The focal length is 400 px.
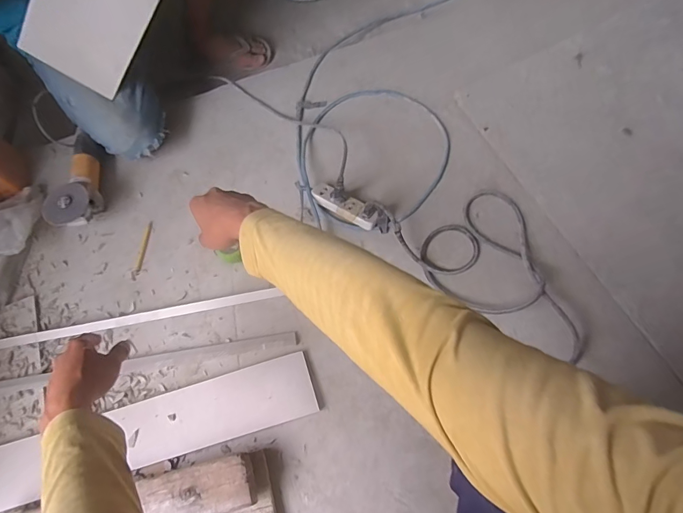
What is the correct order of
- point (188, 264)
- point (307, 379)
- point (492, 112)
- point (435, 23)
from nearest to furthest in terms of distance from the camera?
point (307, 379), point (188, 264), point (492, 112), point (435, 23)

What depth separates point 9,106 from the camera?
0.984 m

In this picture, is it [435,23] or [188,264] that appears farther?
[435,23]

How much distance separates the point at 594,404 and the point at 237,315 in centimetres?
61.4

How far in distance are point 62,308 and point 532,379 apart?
84.6 centimetres

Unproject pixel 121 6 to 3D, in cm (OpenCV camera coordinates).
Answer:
(-39.6, -44.4, 70.3)

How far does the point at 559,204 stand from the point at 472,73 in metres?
0.358

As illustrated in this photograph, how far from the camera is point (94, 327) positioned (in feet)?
2.373

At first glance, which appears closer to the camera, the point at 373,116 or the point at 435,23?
the point at 373,116

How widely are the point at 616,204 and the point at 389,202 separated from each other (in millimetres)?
405

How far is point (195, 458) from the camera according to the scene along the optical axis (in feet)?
2.085

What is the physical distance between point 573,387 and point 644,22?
3.375 ft

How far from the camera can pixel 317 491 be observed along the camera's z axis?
61.2 centimetres

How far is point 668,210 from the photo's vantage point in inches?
30.75

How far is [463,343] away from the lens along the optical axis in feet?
0.848

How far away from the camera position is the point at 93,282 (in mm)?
767

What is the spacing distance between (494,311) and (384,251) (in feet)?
0.724

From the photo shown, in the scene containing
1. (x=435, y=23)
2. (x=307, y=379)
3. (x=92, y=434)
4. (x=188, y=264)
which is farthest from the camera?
(x=435, y=23)

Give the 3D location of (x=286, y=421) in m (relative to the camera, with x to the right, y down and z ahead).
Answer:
(-0.095, 0.279, 0.652)

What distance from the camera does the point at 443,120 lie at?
35.01 inches

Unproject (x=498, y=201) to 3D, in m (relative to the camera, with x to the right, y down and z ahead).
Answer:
(0.293, -0.101, 0.800)

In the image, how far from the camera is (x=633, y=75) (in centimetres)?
88.6
